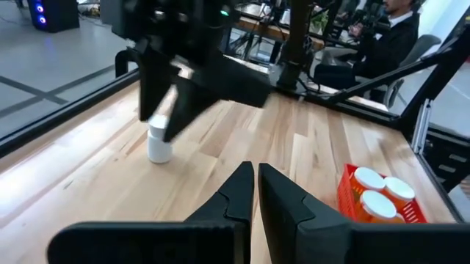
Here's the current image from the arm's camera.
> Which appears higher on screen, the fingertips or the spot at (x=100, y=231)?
The fingertips.
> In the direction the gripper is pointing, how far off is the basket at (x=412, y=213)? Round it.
21cm.
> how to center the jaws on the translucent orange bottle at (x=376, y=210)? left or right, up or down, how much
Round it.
Right 18cm; down 15cm.
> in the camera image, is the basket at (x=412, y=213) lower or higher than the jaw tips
Lower.
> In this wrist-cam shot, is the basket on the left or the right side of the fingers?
Right.
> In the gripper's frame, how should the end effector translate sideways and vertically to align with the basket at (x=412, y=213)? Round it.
Right 26cm; down 19cm.
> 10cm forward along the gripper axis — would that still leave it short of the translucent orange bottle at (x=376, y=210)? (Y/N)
Y.
